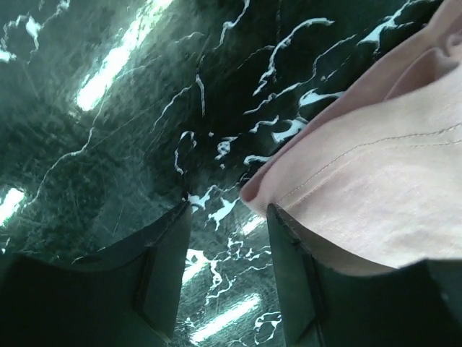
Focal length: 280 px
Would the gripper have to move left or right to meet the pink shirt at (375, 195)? right
